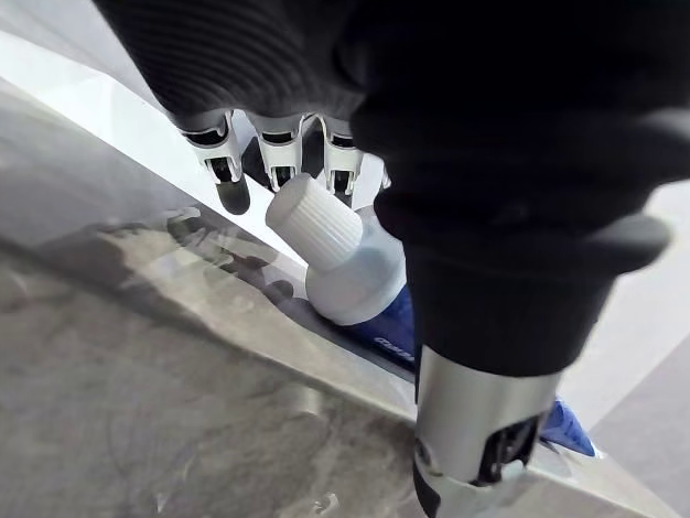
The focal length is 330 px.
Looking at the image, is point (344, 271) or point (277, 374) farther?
point (344, 271)

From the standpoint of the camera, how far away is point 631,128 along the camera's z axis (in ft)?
0.133

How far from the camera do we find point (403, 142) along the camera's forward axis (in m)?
0.052

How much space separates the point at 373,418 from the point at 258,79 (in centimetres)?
8.0

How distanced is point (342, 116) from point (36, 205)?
0.066 meters

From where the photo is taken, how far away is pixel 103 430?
0.064 m

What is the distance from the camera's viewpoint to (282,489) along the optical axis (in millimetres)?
79

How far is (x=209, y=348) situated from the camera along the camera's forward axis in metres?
0.065

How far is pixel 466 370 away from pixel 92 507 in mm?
80

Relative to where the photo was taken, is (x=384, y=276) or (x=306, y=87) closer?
(x=306, y=87)

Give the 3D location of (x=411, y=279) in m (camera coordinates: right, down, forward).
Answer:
(0.013, 0.004, 0.064)

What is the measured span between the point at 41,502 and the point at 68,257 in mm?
49

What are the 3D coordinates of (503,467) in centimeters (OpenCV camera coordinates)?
(3.5, 4.6, 7.0)

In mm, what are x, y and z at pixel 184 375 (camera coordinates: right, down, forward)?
(-32, 23, 65)

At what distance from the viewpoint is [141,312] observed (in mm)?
61

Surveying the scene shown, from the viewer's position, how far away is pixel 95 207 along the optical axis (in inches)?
3.28

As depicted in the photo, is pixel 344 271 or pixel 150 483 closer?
pixel 150 483

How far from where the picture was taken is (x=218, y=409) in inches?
2.71

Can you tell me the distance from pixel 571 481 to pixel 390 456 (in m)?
0.093

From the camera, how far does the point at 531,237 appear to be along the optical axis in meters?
0.047

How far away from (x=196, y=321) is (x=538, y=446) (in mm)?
145
